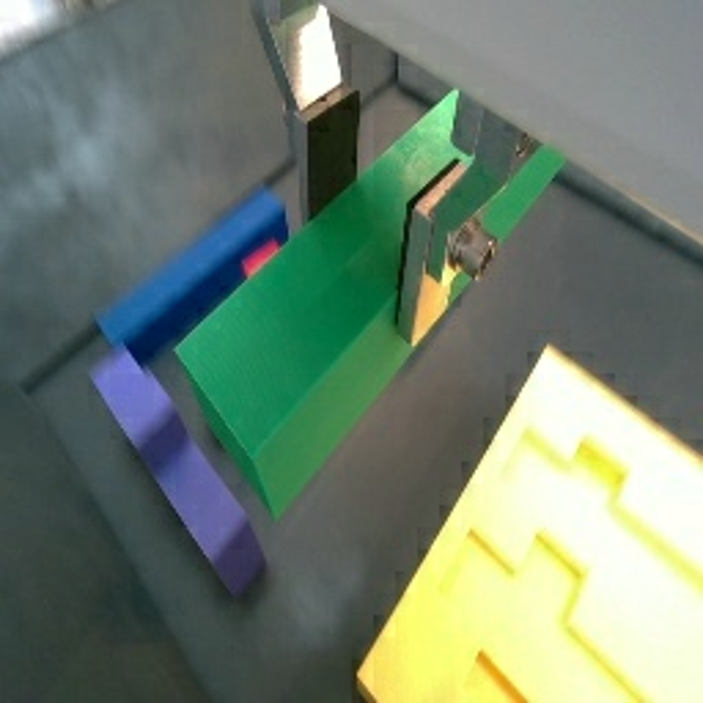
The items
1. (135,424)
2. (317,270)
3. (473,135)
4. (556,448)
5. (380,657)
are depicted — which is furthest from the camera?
(556,448)

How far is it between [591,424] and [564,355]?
104 mm

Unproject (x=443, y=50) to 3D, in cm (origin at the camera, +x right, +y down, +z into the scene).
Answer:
(1.5, -3.4, 6.3)

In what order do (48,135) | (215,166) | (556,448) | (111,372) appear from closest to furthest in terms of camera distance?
1. (556,448)
2. (111,372)
3. (48,135)
4. (215,166)

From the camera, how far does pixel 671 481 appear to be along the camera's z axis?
0.942 feet

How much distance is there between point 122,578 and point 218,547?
0.336ft

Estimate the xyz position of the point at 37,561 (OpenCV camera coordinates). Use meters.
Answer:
(-0.204, 0.103, 0.283)

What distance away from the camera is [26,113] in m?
0.401

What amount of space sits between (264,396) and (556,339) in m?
0.375

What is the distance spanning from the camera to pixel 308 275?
0.130m

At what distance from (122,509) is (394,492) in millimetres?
222

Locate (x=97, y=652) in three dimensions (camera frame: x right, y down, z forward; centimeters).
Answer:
(-15.2, 13.8, 26.2)

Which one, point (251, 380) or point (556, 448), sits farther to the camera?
point (556, 448)

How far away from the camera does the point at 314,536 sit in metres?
0.333

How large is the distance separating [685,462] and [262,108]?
493 millimetres

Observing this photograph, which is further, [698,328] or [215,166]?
[215,166]

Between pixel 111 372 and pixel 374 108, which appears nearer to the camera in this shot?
pixel 111 372

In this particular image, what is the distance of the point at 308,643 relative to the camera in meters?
0.299

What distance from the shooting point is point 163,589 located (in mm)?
320

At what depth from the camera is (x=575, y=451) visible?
0.300 metres

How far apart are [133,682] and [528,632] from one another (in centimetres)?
24.2

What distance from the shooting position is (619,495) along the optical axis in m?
0.286

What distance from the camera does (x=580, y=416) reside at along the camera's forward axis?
1.023ft
